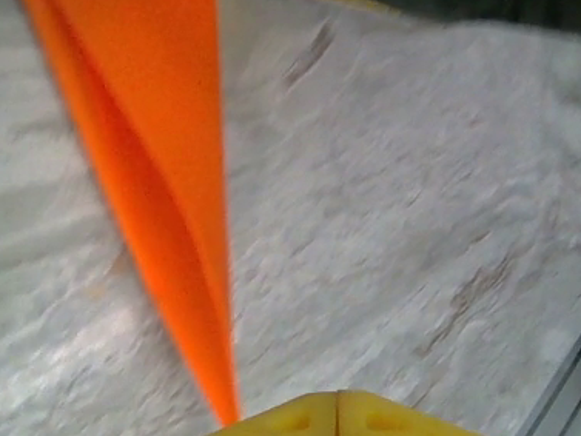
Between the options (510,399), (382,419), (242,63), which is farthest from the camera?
(510,399)

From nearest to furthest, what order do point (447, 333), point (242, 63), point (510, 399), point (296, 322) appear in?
point (242, 63), point (296, 322), point (447, 333), point (510, 399)

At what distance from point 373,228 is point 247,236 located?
0.169 feet

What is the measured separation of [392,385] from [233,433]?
0.464ft

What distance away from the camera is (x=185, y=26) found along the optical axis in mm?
135

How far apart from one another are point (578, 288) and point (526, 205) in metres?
0.08

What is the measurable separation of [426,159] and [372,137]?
3.1 centimetres

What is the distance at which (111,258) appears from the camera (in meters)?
0.13

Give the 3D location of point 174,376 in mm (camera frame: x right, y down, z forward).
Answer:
(-27, 38, 147)

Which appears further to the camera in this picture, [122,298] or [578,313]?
[578,313]

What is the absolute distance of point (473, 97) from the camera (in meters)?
0.23

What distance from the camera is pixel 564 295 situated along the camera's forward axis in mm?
307

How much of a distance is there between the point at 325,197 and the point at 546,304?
170mm

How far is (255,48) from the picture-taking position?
0.15m

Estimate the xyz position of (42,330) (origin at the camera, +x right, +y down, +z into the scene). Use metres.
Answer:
(-0.049, 0.022, 0.124)

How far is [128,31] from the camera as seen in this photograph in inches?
4.95

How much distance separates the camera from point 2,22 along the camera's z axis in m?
0.11

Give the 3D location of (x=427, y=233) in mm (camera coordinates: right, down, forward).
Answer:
(49, 5, 214)

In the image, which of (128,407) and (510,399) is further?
(510,399)

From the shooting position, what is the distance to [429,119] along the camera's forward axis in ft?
0.68

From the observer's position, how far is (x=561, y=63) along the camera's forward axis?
27.9 cm

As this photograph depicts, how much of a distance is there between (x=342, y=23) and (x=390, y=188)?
2.18 inches

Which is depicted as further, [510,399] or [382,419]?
[510,399]
